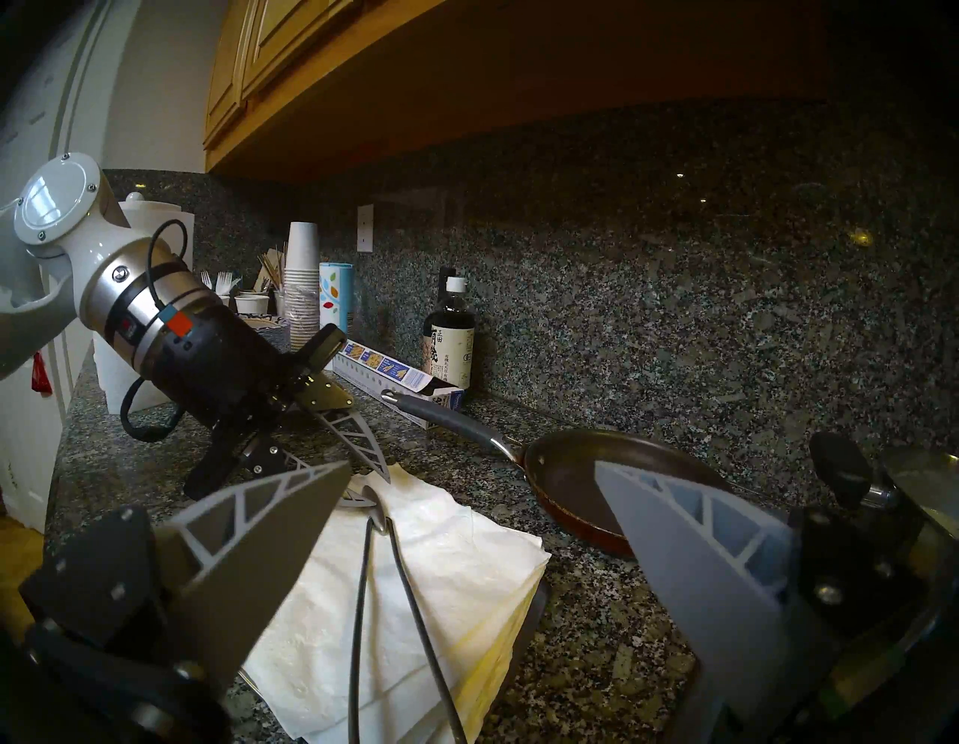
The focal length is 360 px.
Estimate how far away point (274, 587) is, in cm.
7.3
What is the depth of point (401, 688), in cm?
13.3
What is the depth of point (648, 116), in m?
0.416
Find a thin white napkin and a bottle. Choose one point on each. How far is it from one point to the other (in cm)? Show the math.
Thin white napkin: at (467, 564), depth ≈ 21.4 cm
Bottle: at (451, 321), depth ≈ 56.6 cm
Difference across the image ≈ 19.5 cm
Depth difference = 56.6 − 21.4 = 35.2 cm
Total distance = √(difference across the image² + depth difference²) = √(19.5² + 35.2²) = 40.2 cm
